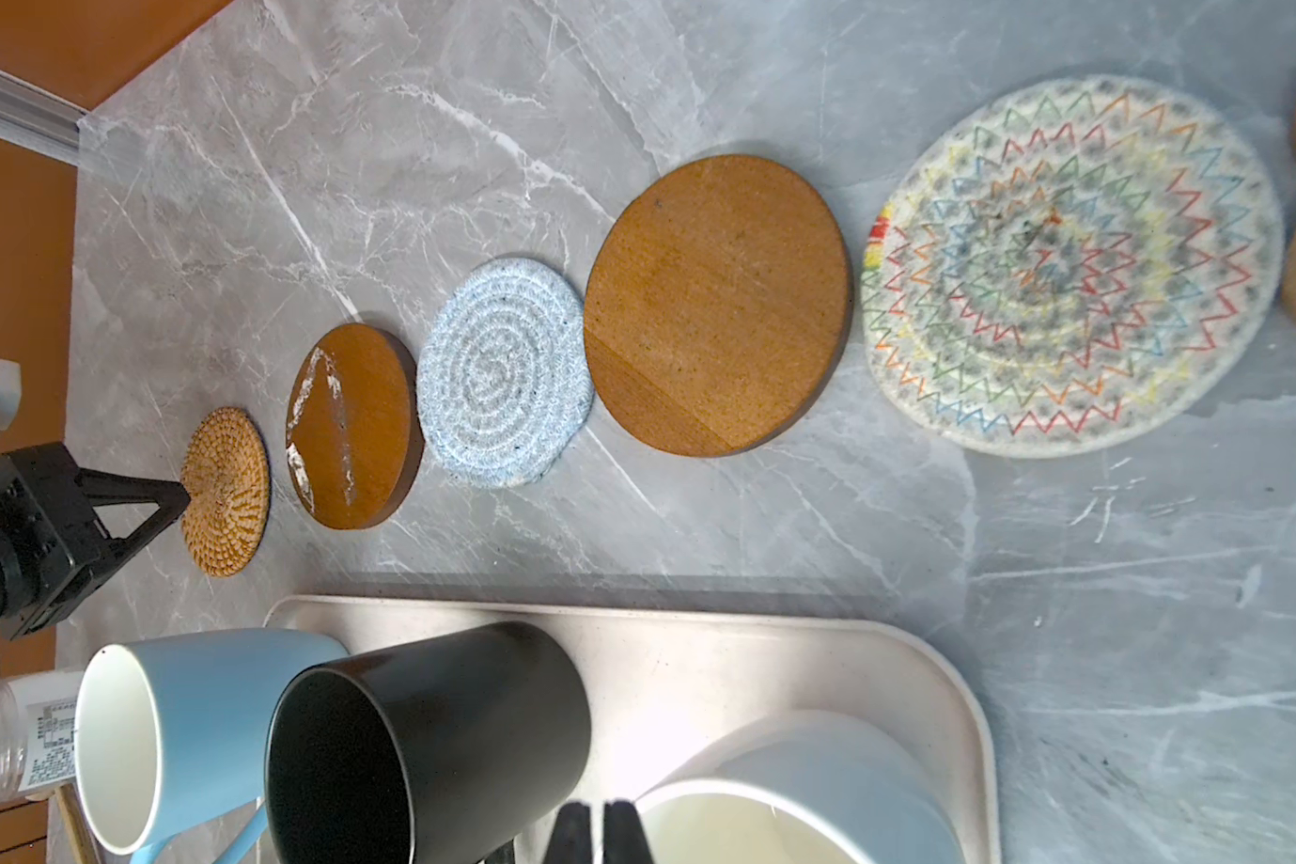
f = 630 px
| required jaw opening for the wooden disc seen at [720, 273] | 4.2 inches |
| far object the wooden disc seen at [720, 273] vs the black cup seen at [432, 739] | The wooden disc |
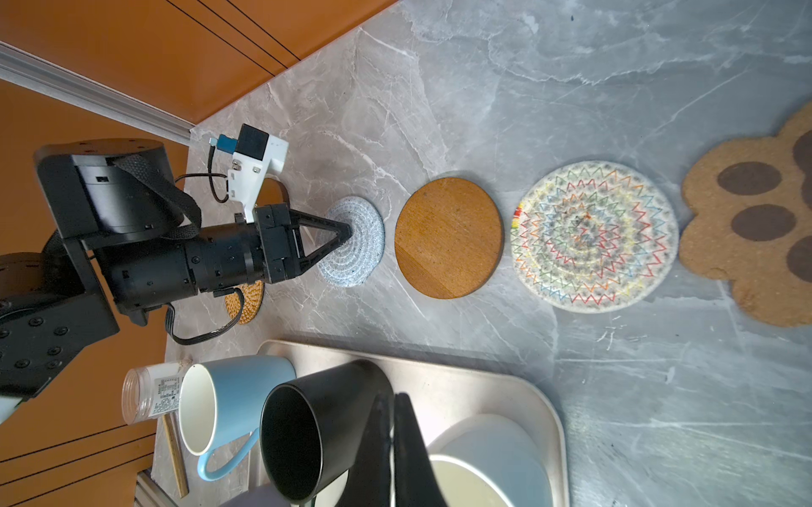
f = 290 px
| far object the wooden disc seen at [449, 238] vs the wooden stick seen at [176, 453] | The wooden stick |
